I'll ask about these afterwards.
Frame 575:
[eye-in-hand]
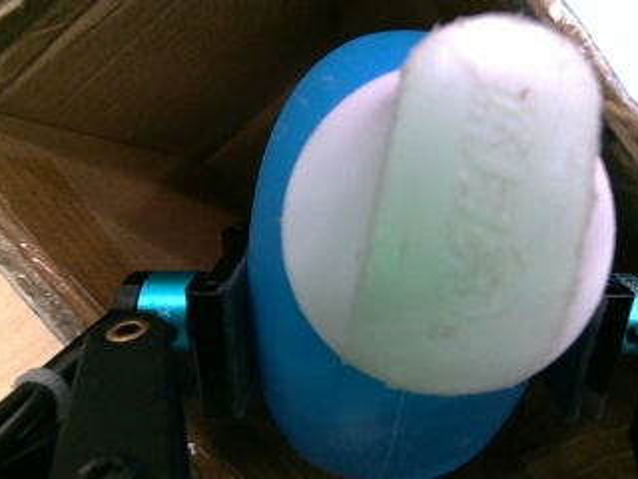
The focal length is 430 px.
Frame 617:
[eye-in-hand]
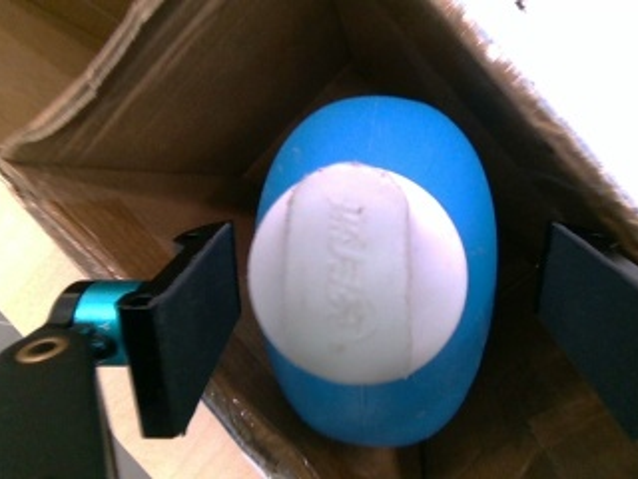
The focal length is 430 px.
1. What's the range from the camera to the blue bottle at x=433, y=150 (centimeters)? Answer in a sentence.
Relative to the camera, the blue bottle at x=433, y=150 sits at a depth of 10 cm.
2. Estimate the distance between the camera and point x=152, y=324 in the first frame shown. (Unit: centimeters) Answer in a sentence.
From where the picture was taken, point x=152, y=324 in the first frame shown is about 7 cm away.
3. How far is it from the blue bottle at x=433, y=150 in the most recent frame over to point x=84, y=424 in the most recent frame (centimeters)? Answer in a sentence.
The direct distance between the blue bottle at x=433, y=150 in the most recent frame and point x=84, y=424 in the most recent frame works out to 9 cm.
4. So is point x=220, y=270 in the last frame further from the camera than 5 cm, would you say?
Yes
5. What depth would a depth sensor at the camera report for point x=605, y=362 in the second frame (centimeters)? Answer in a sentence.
The estimated depth of point x=605, y=362 in the second frame from the camera is 7 cm.
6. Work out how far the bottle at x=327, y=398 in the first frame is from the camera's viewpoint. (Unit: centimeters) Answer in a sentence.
The distance from the camera to the bottle at x=327, y=398 in the first frame is 8 cm.
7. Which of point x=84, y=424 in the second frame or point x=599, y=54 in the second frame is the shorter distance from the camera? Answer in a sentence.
Depth-wise, of point x=84, y=424 in the second frame and point x=599, y=54 in the second frame, the nearer is point x=84, y=424 in the second frame.
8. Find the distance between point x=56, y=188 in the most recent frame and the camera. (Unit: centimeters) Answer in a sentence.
The image puts point x=56, y=188 in the most recent frame at a depth of 11 cm.
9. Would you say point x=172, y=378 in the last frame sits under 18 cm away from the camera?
Yes
